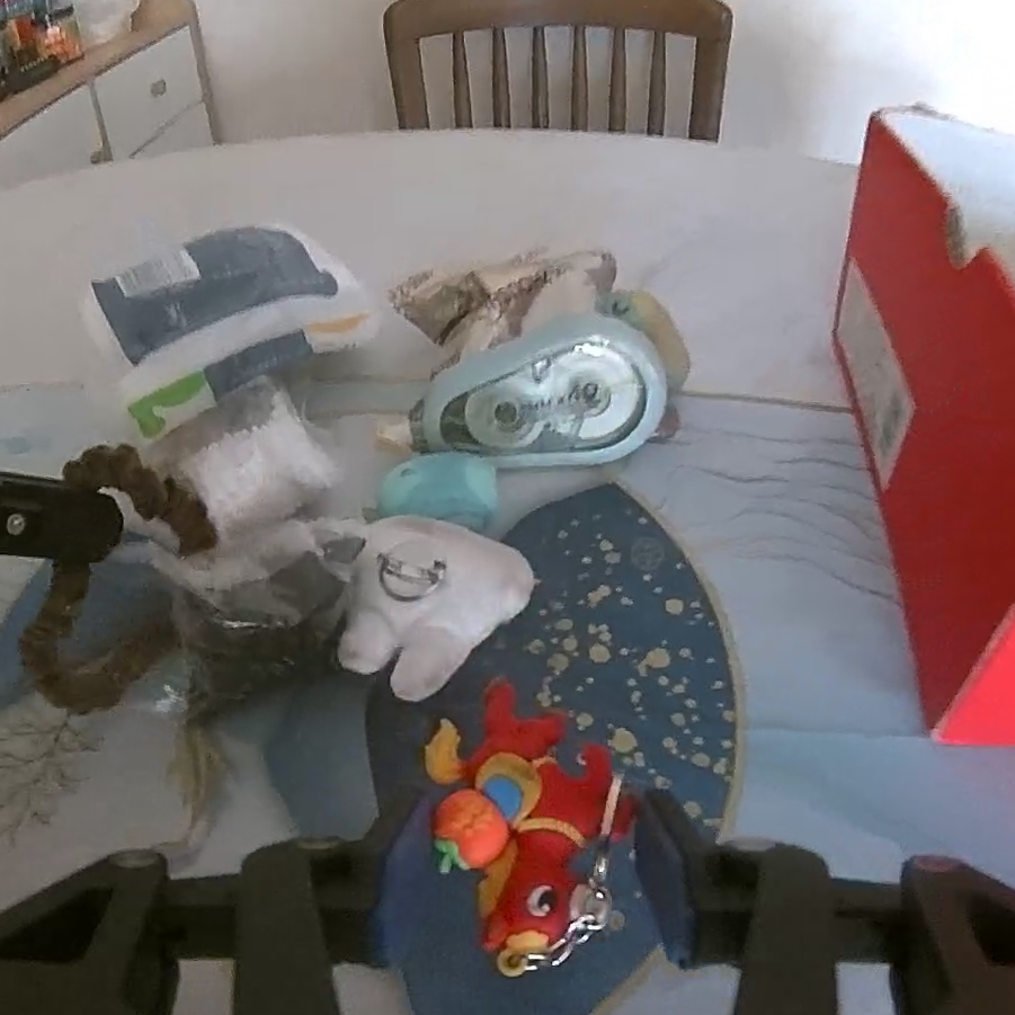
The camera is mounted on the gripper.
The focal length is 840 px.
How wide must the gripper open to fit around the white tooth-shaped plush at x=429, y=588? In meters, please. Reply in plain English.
The white tooth-shaped plush at x=429, y=588 is approximately 0.041 m in width.
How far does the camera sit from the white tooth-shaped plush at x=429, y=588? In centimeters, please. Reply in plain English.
In this image, the depth of the white tooth-shaped plush at x=429, y=588 is roughly 22.5 cm.
